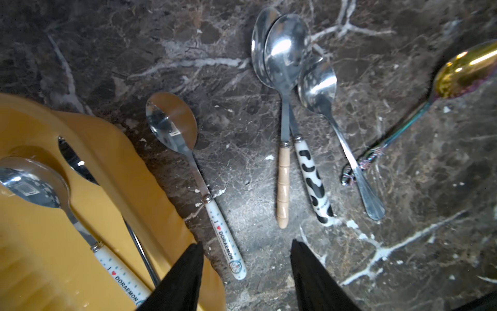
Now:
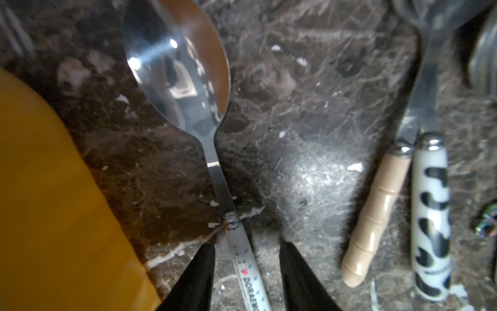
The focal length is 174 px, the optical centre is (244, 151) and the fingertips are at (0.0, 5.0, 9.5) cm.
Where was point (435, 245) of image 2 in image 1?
[315, 191]
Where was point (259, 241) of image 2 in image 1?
[227, 210]
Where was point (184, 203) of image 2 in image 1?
[180, 193]
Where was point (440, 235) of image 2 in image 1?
[316, 185]
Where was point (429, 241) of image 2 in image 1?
[313, 190]
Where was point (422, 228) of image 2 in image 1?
[308, 184]
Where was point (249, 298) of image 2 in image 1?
[224, 245]
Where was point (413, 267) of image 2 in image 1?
[313, 209]
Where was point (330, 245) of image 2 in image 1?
[268, 206]
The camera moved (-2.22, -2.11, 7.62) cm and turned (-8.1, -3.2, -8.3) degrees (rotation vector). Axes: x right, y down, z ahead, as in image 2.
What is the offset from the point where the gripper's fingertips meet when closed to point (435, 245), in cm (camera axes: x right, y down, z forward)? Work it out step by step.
Same point in image 1: (315, 191)
Lens distortion: small
With the camera's turn undone = (315, 191) rotated by (8.1, 3.2, 8.3) degrees = (320, 177)
Shift in x = 320 - 435 = -115 px
Pixels from centre = 320 - 244 = 76 px
Depth = (focal length × move right - pixels from centre × move ahead) / shift = (174 × (-2.22) - 76 × 7.62) / (-115) = (-386.28 - 579.12) / (-115) = -965.4 / (-115) = 8.4 cm
Right of the camera ≈ 9.2 cm
Down from the camera ≈ 4.2 cm
From the fingertips = (right, down, depth) - fingertips = (9.2, 4.2, 8.4) - (0.0, 5.0, 9.5) = (9.2, -0.8, -1.1) cm
If I closed now, would that point be between the fingertips? no
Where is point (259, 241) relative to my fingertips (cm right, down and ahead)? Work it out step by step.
Same point in image 1: (227, 210)
Lens distortion: small
With the camera's turn undone = (227, 210) rotated by (8.1, 3.2, 8.3) degrees = (231, 181)
Shift in y = 181 - 241 = -60 px
Pixels from centre = 181 - 151 = 30 px
Depth = (focal length × move down - pixels from centre × move ahead) / shift = (174 × (-2.11) - 30 × 7.62) / (-60) = (-367.14 - 228.6) / (-60) = -595.74 / (-60) = 9.9 cm
Right of the camera ≈ 0.9 cm
Down from the camera ≈ 4.8 cm
From the fingertips = (right, down, depth) - fingertips = (0.9, 4.8, 9.9) - (0.0, 5.0, 9.5) = (0.9, -0.2, 0.4) cm
If I closed now, would that point be between the fingertips? yes
